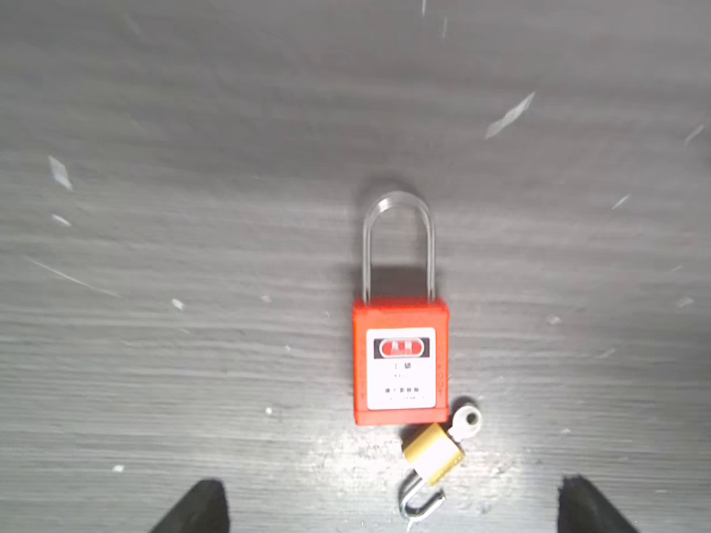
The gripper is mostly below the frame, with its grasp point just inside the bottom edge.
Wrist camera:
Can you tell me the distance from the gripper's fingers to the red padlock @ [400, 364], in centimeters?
9.0cm

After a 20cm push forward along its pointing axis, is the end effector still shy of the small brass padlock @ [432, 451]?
no

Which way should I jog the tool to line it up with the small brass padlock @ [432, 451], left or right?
right

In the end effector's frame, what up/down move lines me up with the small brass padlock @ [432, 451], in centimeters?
7.6cm down

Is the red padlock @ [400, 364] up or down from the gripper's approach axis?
down

